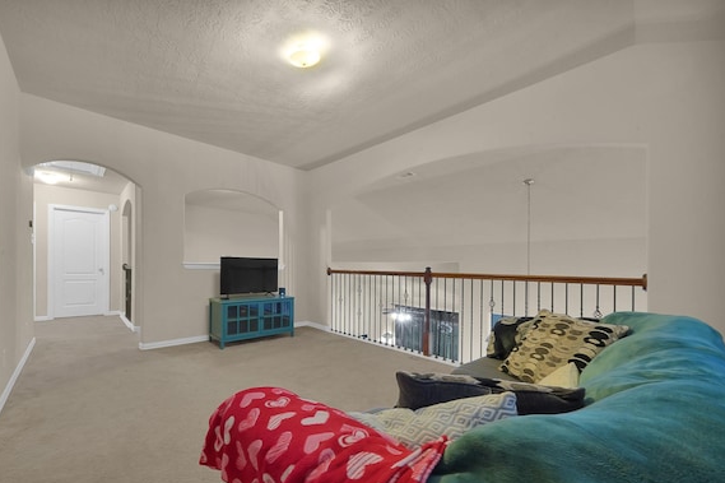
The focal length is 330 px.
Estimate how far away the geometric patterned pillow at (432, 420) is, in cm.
72.7
